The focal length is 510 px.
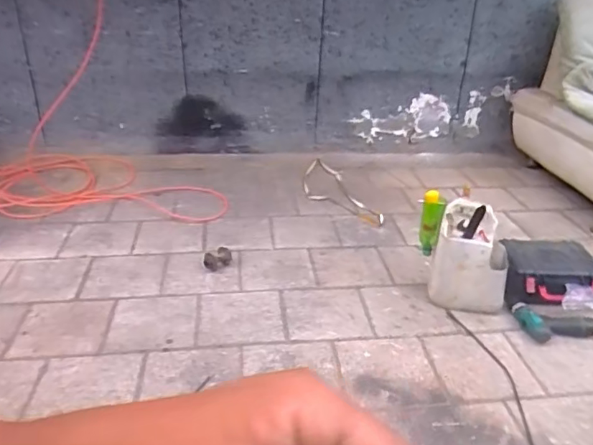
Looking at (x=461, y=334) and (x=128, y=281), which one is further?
(x=128, y=281)

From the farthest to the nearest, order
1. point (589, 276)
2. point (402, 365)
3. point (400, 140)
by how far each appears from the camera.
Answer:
point (400, 140), point (589, 276), point (402, 365)

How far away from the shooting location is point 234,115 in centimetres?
228.8

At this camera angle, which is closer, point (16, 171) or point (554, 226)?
point (554, 226)

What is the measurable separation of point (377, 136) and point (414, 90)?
0.872 ft

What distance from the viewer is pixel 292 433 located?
7.47 inches

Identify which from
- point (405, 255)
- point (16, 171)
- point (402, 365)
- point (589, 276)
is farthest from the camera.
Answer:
point (16, 171)

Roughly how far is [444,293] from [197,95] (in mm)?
1372

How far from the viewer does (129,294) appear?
1505mm

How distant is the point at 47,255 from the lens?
1.679 meters

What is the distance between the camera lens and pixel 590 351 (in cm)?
130.8

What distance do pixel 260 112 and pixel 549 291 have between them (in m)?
1.414

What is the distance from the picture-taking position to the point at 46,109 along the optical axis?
7.269ft

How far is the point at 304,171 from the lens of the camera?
228.6 centimetres

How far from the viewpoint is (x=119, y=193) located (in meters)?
2.030

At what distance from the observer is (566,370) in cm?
126.8

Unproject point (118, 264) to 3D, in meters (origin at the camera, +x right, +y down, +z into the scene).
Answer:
(-0.571, 0.135, 1.637)

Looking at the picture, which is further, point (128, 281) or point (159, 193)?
point (159, 193)

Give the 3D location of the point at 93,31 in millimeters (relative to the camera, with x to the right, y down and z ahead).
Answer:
(-816, -770, 2052)

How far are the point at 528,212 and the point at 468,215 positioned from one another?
75.4 centimetres

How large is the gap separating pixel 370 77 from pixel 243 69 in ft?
1.828

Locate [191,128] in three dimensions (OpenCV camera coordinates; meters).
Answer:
(-0.468, -0.417, 2.270)

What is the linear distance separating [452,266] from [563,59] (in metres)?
1.271
